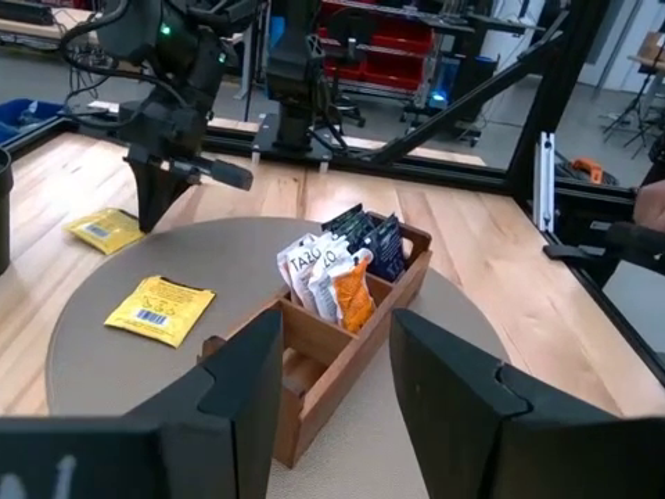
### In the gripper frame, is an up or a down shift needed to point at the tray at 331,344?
Down.

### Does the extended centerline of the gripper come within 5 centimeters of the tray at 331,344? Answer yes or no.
no

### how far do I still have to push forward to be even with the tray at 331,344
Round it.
19 centimeters forward.

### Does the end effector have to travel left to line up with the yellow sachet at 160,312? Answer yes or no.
yes

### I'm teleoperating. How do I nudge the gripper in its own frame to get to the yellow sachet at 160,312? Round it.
13 centimeters left; 12 centimeters down; 24 centimeters forward.

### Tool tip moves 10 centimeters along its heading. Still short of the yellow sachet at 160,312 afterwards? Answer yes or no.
yes

